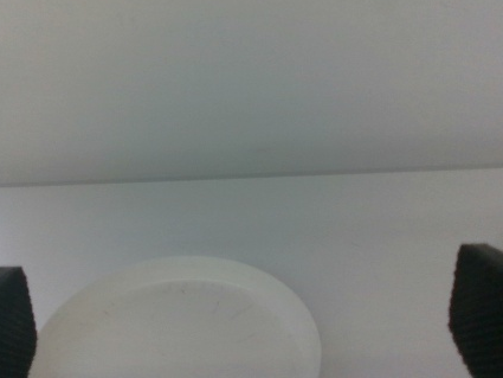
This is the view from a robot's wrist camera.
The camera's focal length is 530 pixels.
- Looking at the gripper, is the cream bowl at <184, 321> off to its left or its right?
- Left.
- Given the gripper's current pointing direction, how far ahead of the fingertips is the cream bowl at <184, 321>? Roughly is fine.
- ~21 cm.
